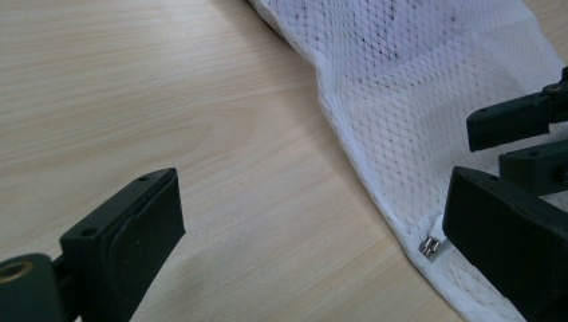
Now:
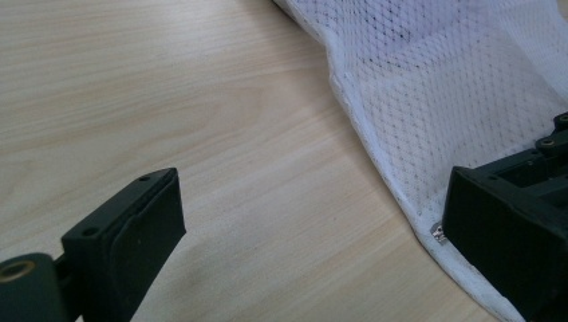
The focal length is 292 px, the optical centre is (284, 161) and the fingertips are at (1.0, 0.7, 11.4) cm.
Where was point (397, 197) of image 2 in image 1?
[386, 217]
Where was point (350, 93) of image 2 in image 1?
[338, 114]
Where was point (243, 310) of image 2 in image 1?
out of view
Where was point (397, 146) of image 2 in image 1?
[386, 166]
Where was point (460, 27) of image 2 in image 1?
[446, 48]
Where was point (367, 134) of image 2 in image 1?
[356, 155]
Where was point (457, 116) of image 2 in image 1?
[445, 136]
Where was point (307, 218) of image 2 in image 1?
[298, 240]
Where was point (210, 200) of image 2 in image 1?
[202, 224]
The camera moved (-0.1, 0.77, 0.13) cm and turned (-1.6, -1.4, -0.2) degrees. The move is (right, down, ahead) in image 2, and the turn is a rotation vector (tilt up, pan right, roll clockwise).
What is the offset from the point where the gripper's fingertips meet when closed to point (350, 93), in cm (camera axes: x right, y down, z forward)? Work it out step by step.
Match in image 1: (338, 114)
Lens distortion: small
Without the rotation = (338, 114) rotated by (1.6, 1.4, 0.2) degrees = (346, 106)
Parallax in y = 106 - 93 = 13 px
Pixels from centre = 106 - 161 = -55 px
Depth = (focal length · move down - pixels from centre · move ahead) / parallax = (292 · 0.77 - (-55) · 0.13) / 13 = (224.84 - (-7.15)) / 13 = 231.99 / 13 = 17.8 cm
Right of the camera = (x - centre x) · depth / focal length = (350 - 284) · 17.8 / 292 = 4.0 cm
Down from the camera = (y - centre y) · depth / focal length = (93 - 161) · 17.8 / 292 = -4.1 cm
From the fingertips = (right, down, depth) - fingertips = (4.0, -4.1, 17.8) - (1.0, 0.7, 11.4) = (3.0, -4.8, 6.4) cm
If I closed now, would that point be between the fingertips? no
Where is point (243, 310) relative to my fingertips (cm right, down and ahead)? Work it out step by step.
Match in image 1: out of view, so can't triangulate
Depth by eye ≈ 13.0 cm
Right of the camera = (x - centre x) · depth / focal length = (243 - 284) · 13.0 / 292 = -1.8 cm
Down from the camera = (y - centre y) · depth / focal length = (310 - 161) · 13.0 / 292 = 6.6 cm
From the fingertips = (right, down, depth) - fingertips = (-1.8, 6.6, 13.0) - (1.0, 0.7, 11.4) = (-2.8, 5.9, 1.6) cm
If I closed now, would that point be between the fingertips? no
